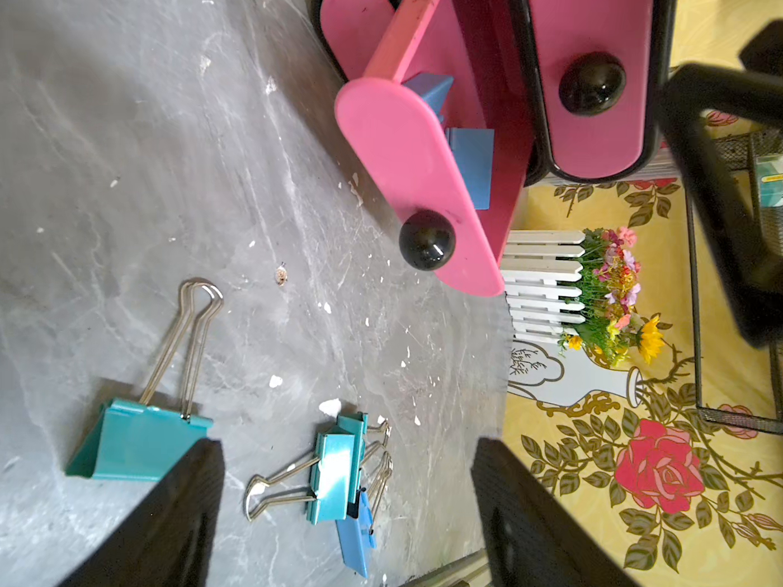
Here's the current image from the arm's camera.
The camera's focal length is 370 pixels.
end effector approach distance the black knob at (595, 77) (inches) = 5.9
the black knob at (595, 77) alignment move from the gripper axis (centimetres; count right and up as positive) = +13.2, +7.4
